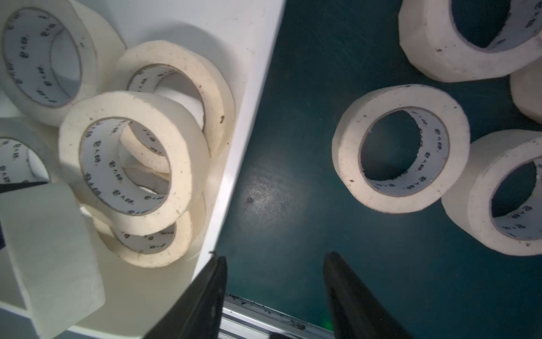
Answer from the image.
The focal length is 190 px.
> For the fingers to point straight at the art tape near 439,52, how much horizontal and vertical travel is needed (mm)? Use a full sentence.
The move is 140 millimeters to the right and 96 millimeters up.
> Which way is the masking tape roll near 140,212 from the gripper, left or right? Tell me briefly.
Should be left.
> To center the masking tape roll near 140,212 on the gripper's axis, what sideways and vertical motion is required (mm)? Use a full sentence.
It's 119 millimeters to the left and 25 millimeters down in the gripper's frame.
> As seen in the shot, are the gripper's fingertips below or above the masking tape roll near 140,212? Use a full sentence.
In the shot, the gripper's fingertips are below the masking tape roll near 140,212.
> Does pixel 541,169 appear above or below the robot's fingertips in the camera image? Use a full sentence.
Pixel 541,169 appears above the robot's fingertips in the camera image.
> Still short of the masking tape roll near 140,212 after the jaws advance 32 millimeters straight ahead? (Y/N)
Y.
